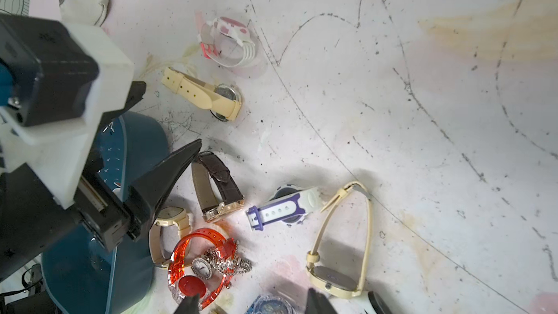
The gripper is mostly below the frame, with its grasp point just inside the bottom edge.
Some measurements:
### Looking down the gripper's axis, how far ahead of the tips is the red watch @ (187, 286)? Say it as you would aloud.
twelve centimetres

### By how much, and which way, is the brown-strapped watch @ (208, 166) off to the side of the gripper? Say it as you would aloud.
left four centimetres

### How far forward must the end effector still travel before its fingertips draw level with the brown-strapped watch @ (208, 166)? Say it as you would aloud.
sixteen centimetres

### how much to nudge the hand left or right for the purple-and-white sport watch @ (294, 202)
Say it as you would aloud.
right three centimetres

### What's the lateral misalignment of the red watch @ (187, 286) relative to the jaws? Say it as you would aloud.
left seven centimetres

### What forward distance along the approach axis separates the fingertips from the purple-and-white sport watch @ (294, 202)? Say it as you would aloud.
ten centimetres

